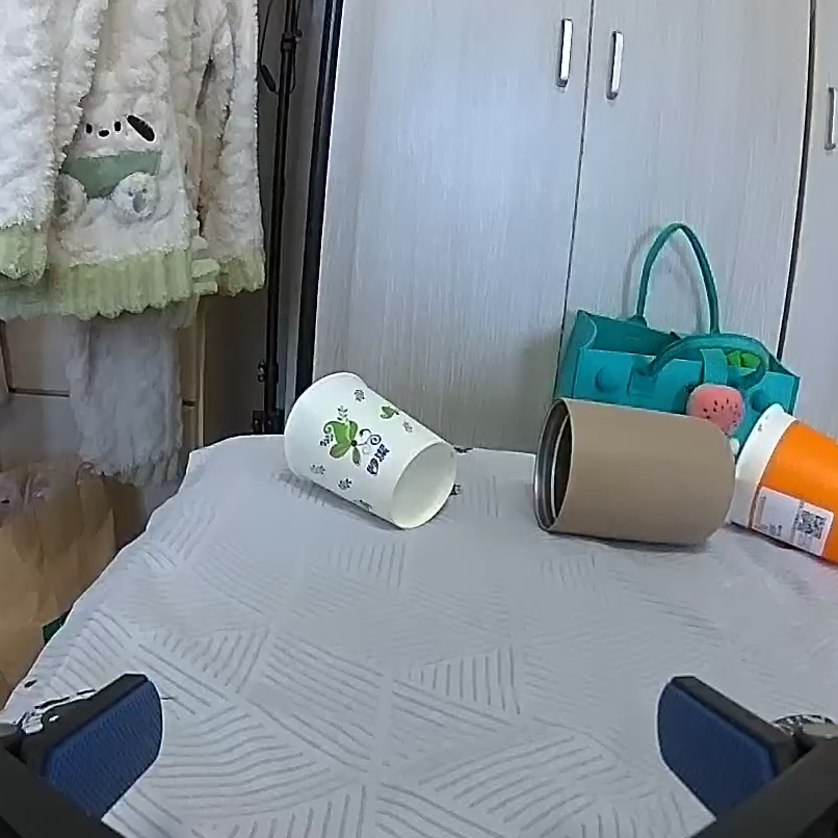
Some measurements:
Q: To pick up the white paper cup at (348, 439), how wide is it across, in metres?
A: About 0.059 metres.
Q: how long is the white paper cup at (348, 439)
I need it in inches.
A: 4.0 inches.
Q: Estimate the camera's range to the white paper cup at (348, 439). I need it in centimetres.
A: Approximately 41.8 centimetres.
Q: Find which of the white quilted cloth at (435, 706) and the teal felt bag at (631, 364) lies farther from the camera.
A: The teal felt bag is further.
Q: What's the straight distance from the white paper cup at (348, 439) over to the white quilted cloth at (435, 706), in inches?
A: 7.2 inches or so.
